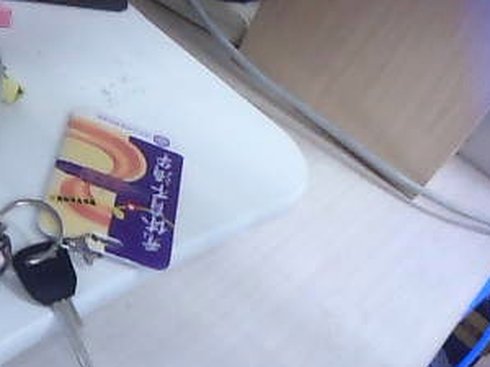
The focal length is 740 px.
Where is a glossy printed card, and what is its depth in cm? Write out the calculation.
Position in the image: (116, 173)
Endpoints: (53, 170), (177, 207)
Size in pixels = √((177 - 53)² + (207 - 170)²) = 129 px
Actual size ≈ 6.9 cm
Distance from the camera = focal length · actual size / size in pixels = 740 · 6.9 / 129 = 39.6 cm
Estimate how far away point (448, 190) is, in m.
0.654
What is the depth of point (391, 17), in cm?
57.0
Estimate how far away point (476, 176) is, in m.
0.686
